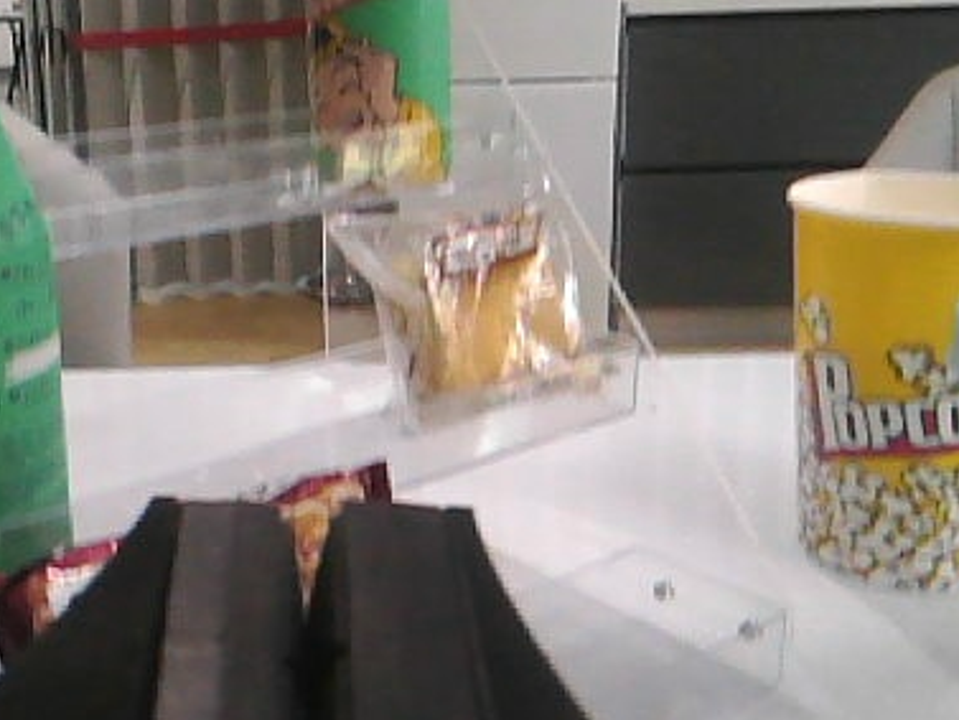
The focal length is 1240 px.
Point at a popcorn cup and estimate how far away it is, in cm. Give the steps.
Location: (901, 446)
Edges: (933, 174), (933, 588)
Size in pixels = 588 - 174 = 414 px
Physical size ~ 20.0 cm
Depth = focal length * physical size / size in pixels = 1240 * 20.0 / 414 = 59.9 cm
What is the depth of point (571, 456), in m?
0.77
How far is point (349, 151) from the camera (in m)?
0.54
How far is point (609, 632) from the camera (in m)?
0.56
